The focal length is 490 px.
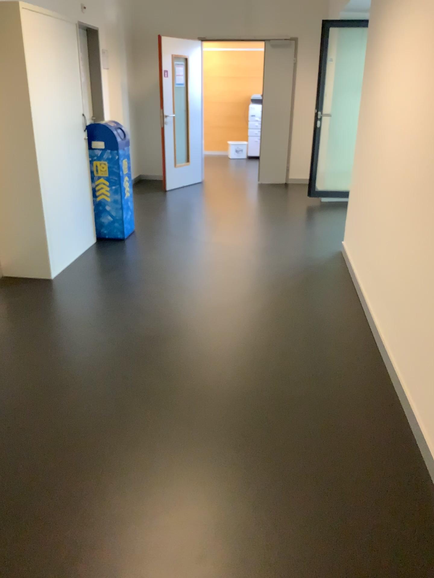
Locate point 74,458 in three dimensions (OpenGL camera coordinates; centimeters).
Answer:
(-57, -70, -196)

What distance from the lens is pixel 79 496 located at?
178cm

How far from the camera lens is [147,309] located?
3283 millimetres

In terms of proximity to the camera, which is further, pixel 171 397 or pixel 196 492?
pixel 171 397

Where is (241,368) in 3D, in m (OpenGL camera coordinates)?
(0.14, -0.46, -2.61)

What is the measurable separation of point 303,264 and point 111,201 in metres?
1.87

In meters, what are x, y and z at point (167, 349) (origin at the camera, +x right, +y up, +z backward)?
(-0.28, -0.38, -2.78)

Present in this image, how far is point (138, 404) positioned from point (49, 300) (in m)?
1.43

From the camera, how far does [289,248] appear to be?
14.6 ft

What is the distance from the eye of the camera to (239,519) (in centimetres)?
170

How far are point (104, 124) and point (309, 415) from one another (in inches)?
136

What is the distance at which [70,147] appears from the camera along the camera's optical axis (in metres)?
4.04

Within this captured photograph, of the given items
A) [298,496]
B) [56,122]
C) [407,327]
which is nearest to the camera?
[298,496]

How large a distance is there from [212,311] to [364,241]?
3.98 ft

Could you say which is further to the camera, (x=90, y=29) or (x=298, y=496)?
(x=90, y=29)

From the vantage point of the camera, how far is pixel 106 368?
8.51 ft

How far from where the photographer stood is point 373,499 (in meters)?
1.78

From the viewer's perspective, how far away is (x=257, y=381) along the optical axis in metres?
2.49

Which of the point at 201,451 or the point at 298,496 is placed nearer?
the point at 298,496

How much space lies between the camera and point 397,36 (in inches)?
111

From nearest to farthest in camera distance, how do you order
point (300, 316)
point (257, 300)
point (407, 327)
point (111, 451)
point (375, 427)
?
1. point (111, 451)
2. point (375, 427)
3. point (407, 327)
4. point (300, 316)
5. point (257, 300)

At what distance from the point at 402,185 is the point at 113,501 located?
2.03m

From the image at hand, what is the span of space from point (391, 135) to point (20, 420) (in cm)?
244
